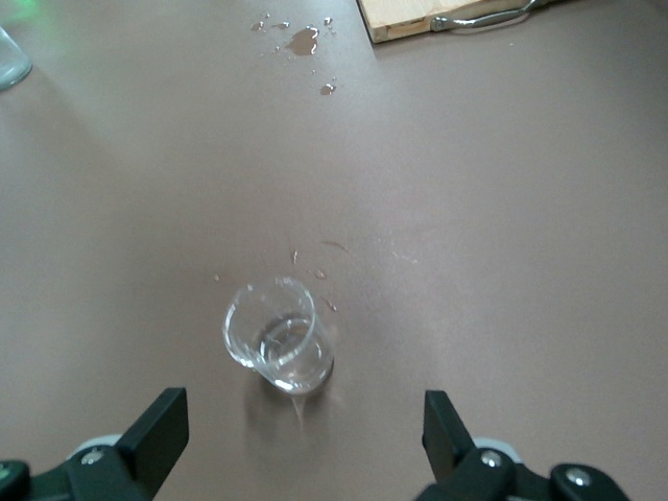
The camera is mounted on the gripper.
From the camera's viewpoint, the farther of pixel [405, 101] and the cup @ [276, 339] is pixel [405, 101].
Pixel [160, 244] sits thirty-two centimetres from the camera.
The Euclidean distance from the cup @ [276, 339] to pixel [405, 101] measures twenty-four centimetres.
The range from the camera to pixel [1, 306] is thirty-two centimetres.
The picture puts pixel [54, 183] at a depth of thirty-nine centimetres.
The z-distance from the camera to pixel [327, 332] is twenty-five centimetres.
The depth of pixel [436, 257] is twenty-seven centimetres.
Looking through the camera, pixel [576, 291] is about twenty-four centimetres away.
